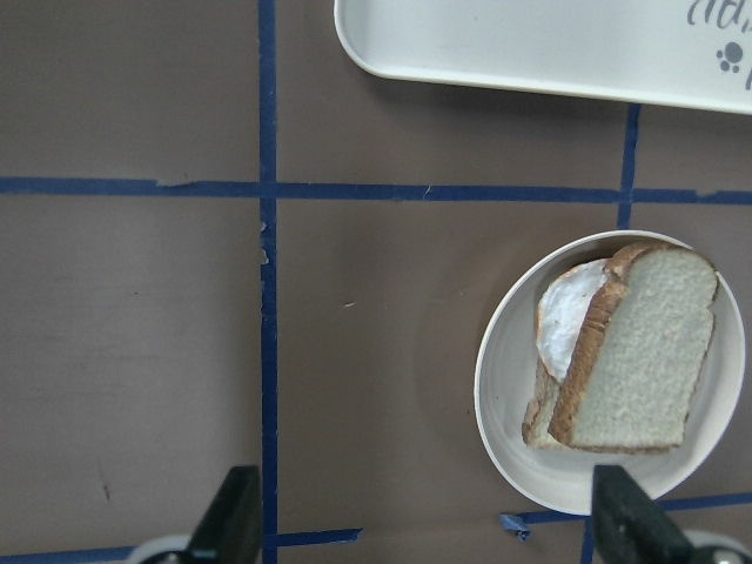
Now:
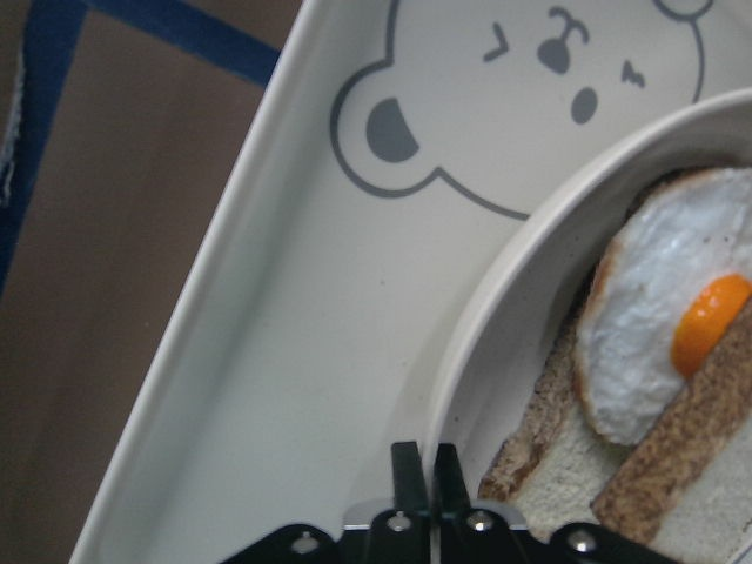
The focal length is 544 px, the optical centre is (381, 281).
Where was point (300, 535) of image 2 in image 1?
on the gripper
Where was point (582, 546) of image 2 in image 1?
on the gripper
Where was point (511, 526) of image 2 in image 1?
on the gripper
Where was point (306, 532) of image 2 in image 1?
on the gripper
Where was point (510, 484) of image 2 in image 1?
on the gripper
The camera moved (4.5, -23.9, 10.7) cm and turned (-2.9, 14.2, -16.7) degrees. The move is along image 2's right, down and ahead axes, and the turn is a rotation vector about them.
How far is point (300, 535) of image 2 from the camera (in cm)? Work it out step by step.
In image 1: it moves with the camera, so can't triangulate
Depth by eye ≈ 11.1 cm
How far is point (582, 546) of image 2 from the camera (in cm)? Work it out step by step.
In image 1: it moves with the camera, so can't triangulate
Depth by eye ≈ 10.6 cm
